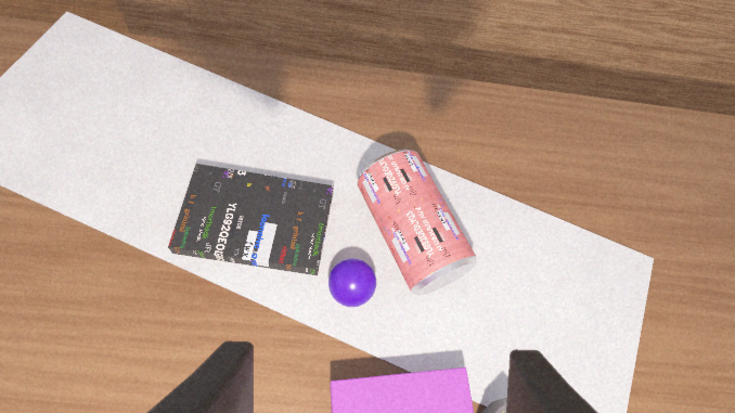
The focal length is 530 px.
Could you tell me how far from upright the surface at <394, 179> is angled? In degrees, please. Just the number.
73
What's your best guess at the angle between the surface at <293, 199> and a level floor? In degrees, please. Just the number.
0
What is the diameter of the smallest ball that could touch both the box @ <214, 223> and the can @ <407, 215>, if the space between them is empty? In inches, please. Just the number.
0.9
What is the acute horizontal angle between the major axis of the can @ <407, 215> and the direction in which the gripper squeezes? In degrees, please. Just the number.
63
